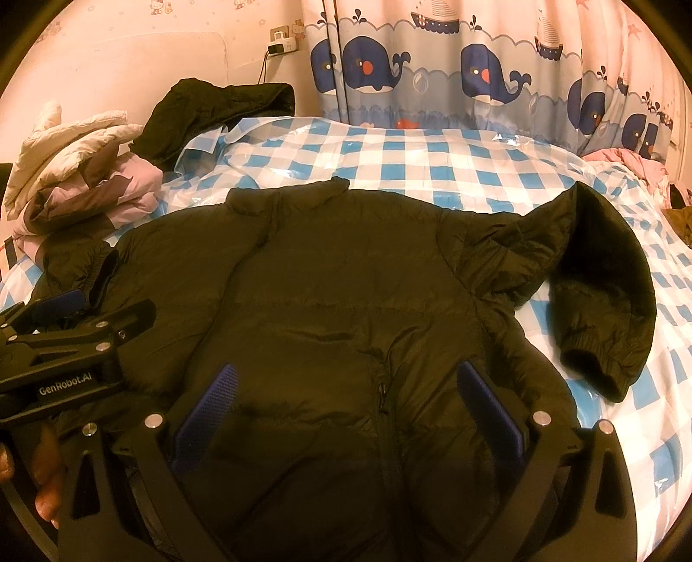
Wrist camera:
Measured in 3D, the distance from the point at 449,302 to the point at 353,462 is 16.8 centimeters.
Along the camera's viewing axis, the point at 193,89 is 58.7 centimeters out.
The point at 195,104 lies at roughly 58.6 centimeters from the camera.
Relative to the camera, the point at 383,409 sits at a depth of 17.7 centimeters.
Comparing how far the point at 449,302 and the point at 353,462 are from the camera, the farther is the point at 449,302.
